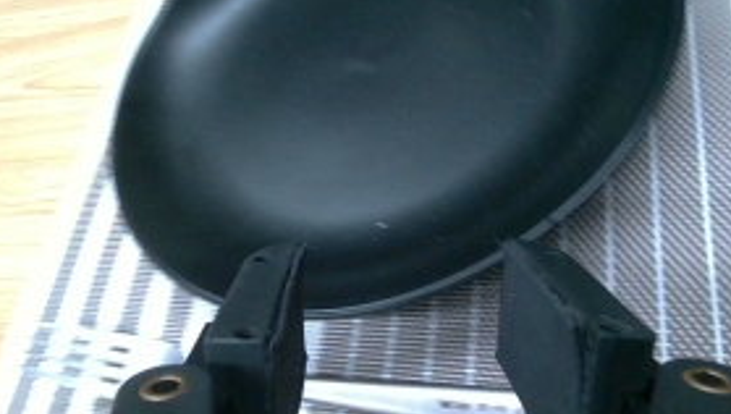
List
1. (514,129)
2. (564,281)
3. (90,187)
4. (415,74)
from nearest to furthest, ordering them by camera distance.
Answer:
(564,281), (514,129), (415,74), (90,187)

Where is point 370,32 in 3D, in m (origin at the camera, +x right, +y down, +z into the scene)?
(0.002, -0.069, 0.233)

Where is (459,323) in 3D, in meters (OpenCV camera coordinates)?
(0.029, 0.036, 0.173)

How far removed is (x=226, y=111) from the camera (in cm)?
24.0

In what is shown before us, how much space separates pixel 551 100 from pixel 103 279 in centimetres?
18.7

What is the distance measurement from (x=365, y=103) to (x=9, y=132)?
0.218 metres

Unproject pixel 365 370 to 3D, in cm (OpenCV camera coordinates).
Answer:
(0.0, 5.1, 17.6)

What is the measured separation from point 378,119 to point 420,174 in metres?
0.031

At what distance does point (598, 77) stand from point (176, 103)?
0.167 meters

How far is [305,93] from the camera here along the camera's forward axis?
23.0 cm

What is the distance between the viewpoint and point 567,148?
169 mm

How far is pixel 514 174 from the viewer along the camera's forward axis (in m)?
0.177

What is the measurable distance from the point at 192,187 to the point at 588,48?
15.0 centimetres

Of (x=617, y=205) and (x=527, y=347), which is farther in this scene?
(x=617, y=205)

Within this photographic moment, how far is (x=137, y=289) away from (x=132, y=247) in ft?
0.069

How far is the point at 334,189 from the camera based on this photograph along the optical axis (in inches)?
8.01

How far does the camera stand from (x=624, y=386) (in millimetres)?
70

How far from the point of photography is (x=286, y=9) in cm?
25.5

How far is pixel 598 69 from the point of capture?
180 millimetres

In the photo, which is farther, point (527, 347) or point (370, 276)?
point (370, 276)

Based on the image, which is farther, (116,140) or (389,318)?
(116,140)

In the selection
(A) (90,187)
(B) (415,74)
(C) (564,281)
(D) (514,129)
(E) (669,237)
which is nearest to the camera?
(C) (564,281)

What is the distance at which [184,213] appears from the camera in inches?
8.35
